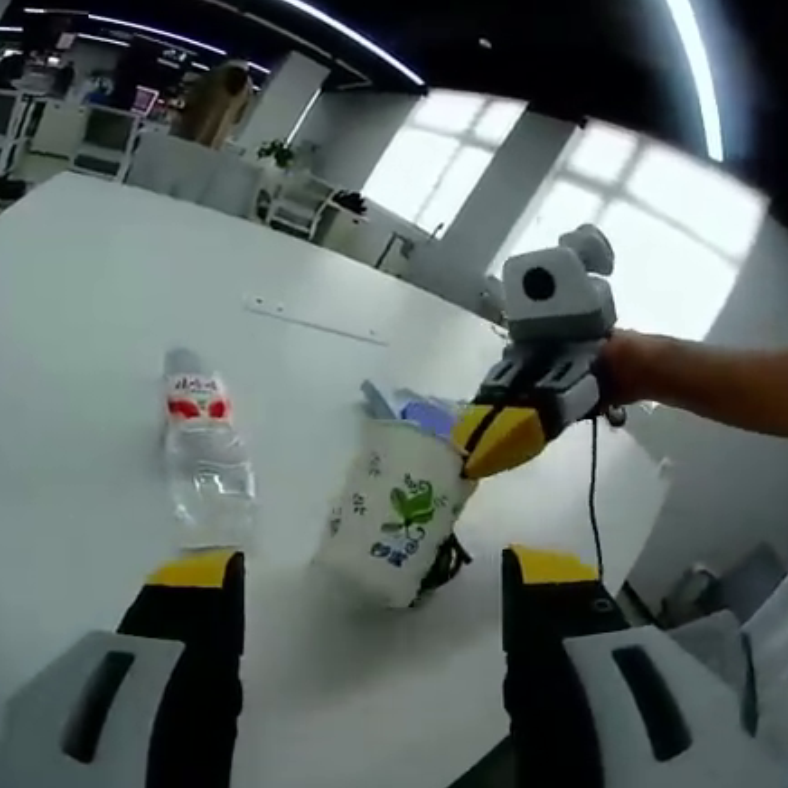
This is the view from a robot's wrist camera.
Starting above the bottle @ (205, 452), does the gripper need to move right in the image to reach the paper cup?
Yes
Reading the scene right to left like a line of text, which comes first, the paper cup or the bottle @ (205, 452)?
The paper cup
